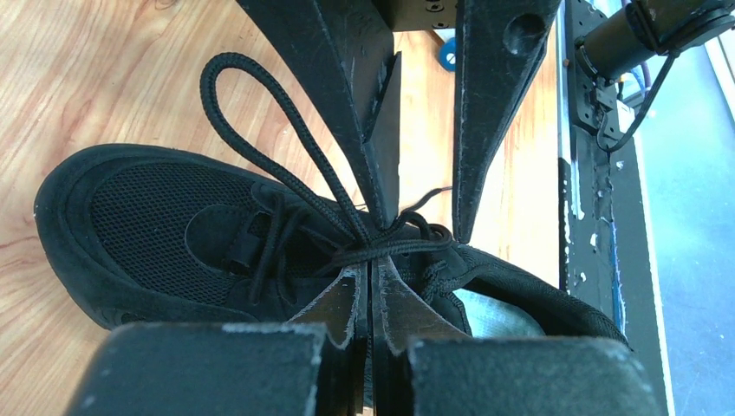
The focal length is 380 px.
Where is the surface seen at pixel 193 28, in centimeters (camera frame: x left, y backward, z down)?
(12.1, -25.0, -12.3)

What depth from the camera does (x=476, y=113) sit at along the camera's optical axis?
3.89 inches

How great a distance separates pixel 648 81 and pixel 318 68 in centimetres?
55.6

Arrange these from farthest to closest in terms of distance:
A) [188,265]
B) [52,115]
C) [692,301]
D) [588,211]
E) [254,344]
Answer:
[692,301]
[588,211]
[52,115]
[188,265]
[254,344]

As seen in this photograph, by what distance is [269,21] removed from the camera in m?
0.089

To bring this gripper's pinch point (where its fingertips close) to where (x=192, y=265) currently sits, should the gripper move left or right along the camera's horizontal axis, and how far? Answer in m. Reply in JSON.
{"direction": "left", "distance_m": 0.070}

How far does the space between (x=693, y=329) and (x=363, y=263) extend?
0.437 meters

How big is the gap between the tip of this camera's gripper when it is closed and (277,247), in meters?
0.038

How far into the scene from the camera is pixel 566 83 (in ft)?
1.389

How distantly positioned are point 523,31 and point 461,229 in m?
0.068

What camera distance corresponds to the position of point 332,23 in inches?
3.55

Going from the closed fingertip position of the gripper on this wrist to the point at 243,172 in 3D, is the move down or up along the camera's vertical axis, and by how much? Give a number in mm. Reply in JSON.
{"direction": "up", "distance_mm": 35}

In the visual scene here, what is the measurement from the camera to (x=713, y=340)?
0.393 meters

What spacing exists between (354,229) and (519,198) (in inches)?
9.46

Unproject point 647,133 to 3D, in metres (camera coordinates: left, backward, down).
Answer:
(-0.342, -0.464, -0.098)

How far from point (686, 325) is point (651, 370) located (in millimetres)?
85

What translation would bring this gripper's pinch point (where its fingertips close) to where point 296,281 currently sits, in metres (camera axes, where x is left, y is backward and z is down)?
(0.030, -0.005, 0.011)

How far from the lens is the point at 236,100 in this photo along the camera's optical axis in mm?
248

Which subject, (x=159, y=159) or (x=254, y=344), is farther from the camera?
(x=159, y=159)

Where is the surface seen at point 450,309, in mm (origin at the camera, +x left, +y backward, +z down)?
(-30, -147, 39)

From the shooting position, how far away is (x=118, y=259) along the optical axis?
5.75 inches

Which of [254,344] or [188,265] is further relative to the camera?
[188,265]

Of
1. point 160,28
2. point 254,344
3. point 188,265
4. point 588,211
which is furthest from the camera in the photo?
point 588,211

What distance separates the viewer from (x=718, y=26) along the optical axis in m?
0.329

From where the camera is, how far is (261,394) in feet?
0.102

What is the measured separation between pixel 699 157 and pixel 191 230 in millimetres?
631
